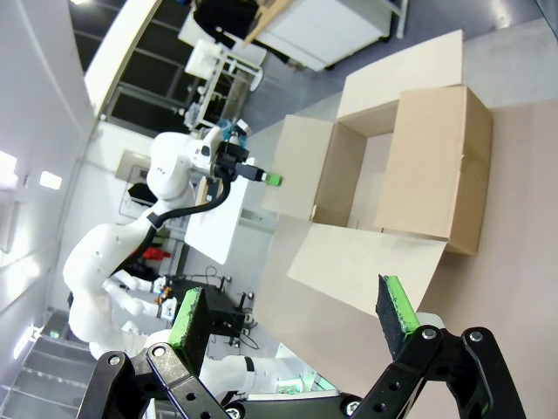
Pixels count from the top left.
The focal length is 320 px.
Of the two, the spot at pixel 269,57 and the spot at pixel 272,38, the one nearest the camera is the spot at pixel 272,38.
Comparing how far the spot at pixel 469,124 and the spot at pixel 223,343 are from the camera, the farther is the spot at pixel 223,343.
The real-world distance between the spot at pixel 469,124 and the spot at pixel 119,75 is approximately 4.93 m.
Between the spot at pixel 262,35 and the spot at pixel 119,75, the more distant from the lens is the spot at pixel 119,75.
The photo places the spot at pixel 521,84 at a depth of 1.07 m.
The distance separating the spot at pixel 521,84 and the spot at pixel 272,38 is roughly 2.11 m.
A straight line from the spot at pixel 262,35 to the spot at pixel 223,343 would be 2.90 m long.
